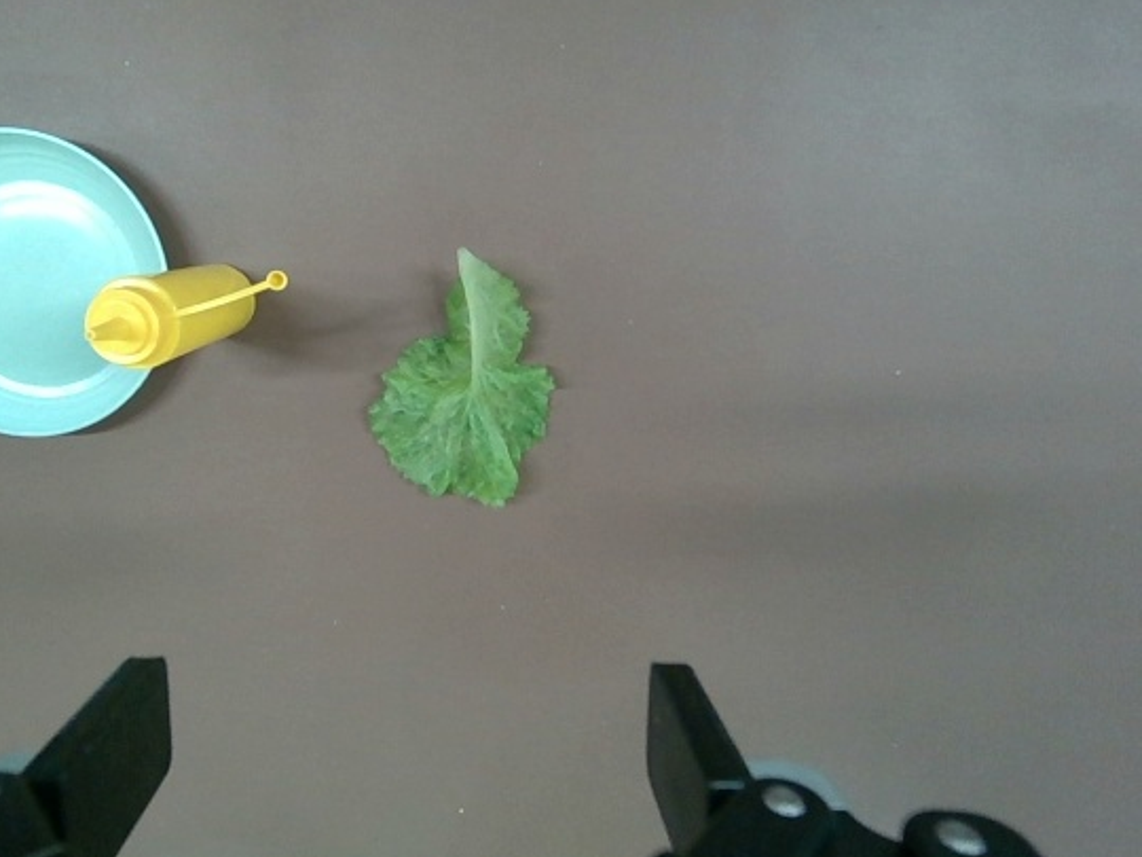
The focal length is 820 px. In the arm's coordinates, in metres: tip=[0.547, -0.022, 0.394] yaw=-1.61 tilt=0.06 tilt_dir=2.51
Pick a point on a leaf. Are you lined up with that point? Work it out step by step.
Leaf: at (457, 413)
Spot straight below the gripper: (466, 380)
Gap right in the picture ~ -0.006 m
Gap up in the picture ~ -0.022 m
Picture right, in the arm's axes = (cos(yaw), sin(yaw)) = (cos(-1.61), sin(-1.61)) = (-0.039, -0.999)
Picture up, in the arm's axes = (-sin(yaw), cos(yaw)) = (0.999, -0.039)
Move = gap right * picture right + gap up * picture up = -0.006 * (-0.039, -0.999) + (-0.022) * (0.999, -0.039) = (-0.022, 0.007) m
Target = tip + move = (0.547, -0.022) + (-0.022, 0.007) = (0.525, -0.015) m
Length of the move = sqrt((-0.022)**2 + 0.007**2) = 0.023 m
Lined up (within 0.02 m)? 0.023 >= 0.02, so no
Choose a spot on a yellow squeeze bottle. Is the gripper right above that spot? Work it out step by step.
Yellow squeeze bottle: at (149, 318)
Spot straight below the gripper: (466, 380)
Gap right in the picture ~ -0.150 m
Gap up in the picture ~ 0.055 m
Picture right, in the arm's axes = (cos(yaw), sin(yaw)) = (cos(-1.61), sin(-1.61)) = (-0.039, -0.999)
Picture up, in the arm's axes = (-sin(yaw), cos(yaw)) = (0.999, -0.039)
Move = gap right * picture right + gap up * picture up = -0.150 * (-0.039, -0.999) + 0.055 * (0.999, -0.039) = (0.061, 0.148) m
Target = tip + move = (0.547, -0.022) + (0.061, 0.148) = (0.608, 0.126) m
Length of the move = sqrt(0.061**2 + 0.148**2) = 0.160 m
Lined up (within 0.02 m)? 0.160 >= 0.02, so no
